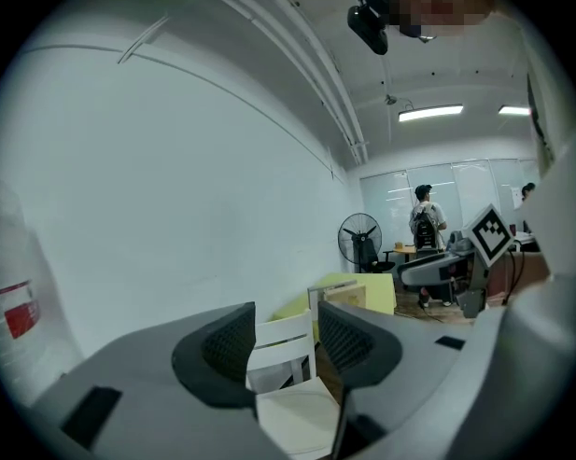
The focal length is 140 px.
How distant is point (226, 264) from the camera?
621mm

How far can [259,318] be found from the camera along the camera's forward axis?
2.350ft

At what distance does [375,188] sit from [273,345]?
3.711 m

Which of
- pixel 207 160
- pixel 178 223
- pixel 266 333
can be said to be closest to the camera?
pixel 178 223

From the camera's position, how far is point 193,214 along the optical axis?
52.5 centimetres

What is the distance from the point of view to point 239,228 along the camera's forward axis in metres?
0.707

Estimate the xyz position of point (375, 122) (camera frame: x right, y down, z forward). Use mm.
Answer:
(2285, -2811, 2806)

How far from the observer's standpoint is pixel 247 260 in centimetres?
72.4

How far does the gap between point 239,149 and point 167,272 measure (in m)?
0.740

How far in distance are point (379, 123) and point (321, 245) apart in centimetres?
381.1

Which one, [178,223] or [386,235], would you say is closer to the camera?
[178,223]

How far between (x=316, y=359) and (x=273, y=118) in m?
2.321

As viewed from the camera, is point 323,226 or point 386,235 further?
point 386,235

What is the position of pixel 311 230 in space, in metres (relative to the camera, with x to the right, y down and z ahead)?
(0.228, 0.000, 1.365)

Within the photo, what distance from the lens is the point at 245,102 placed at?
0.819 m

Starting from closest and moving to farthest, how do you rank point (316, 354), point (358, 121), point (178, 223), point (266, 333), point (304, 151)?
point (178, 223) < point (266, 333) < point (316, 354) < point (304, 151) < point (358, 121)

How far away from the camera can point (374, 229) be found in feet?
7.088

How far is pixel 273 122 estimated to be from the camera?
42.23 inches

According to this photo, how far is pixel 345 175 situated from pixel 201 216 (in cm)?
361.2

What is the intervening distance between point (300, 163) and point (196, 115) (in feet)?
3.368

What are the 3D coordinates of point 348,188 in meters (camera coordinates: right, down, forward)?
(1.553, -1.057, 3.379)

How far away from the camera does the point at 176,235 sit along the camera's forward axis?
1.514 feet

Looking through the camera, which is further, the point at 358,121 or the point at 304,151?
the point at 358,121
